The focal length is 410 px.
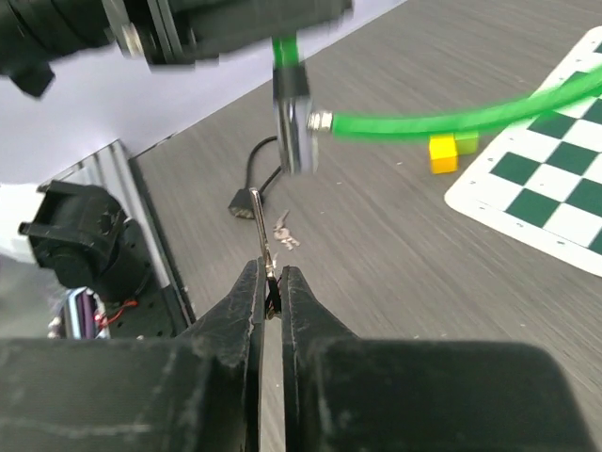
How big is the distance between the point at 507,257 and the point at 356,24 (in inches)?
19.59

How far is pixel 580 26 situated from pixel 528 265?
14.44 inches

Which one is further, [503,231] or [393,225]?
[393,225]

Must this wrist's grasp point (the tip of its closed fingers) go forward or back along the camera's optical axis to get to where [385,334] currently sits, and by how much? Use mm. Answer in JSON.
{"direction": "forward", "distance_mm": 219}

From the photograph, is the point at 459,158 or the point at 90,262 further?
the point at 459,158

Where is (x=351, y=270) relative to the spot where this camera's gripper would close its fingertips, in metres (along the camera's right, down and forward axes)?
(0.060, 0.028, 0.267)

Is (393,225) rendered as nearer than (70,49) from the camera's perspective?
No

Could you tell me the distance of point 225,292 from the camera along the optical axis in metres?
0.442

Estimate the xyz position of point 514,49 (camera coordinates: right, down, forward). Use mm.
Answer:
(279, -231, 542)

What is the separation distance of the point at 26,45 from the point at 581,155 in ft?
1.571

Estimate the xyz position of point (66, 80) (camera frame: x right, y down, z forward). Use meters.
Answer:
(-0.350, -0.216, 0.586)

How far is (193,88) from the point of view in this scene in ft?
2.257

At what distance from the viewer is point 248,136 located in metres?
0.590

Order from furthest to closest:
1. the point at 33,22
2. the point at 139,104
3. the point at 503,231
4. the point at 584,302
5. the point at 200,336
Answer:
the point at 139,104 > the point at 503,231 > the point at 584,302 > the point at 33,22 > the point at 200,336

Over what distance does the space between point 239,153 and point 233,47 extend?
1.251 feet

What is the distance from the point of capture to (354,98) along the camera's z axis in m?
0.574

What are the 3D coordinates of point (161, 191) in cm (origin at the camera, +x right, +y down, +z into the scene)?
(-20.0, -4.9, 57.1)

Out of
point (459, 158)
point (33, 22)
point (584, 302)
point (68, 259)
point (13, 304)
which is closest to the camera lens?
point (33, 22)

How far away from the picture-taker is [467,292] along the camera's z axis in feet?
1.216

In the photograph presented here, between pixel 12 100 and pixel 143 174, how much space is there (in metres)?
0.212

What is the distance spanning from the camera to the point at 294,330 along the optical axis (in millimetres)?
84

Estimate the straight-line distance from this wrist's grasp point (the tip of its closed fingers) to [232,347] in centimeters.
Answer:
7.6

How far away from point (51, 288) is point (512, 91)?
0.630 m

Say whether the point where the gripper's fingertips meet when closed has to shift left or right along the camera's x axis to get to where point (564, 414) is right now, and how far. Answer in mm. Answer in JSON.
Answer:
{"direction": "right", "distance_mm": 30}

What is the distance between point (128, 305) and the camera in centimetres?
44.5

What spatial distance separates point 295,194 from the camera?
49.7cm

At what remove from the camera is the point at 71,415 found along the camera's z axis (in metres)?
0.030
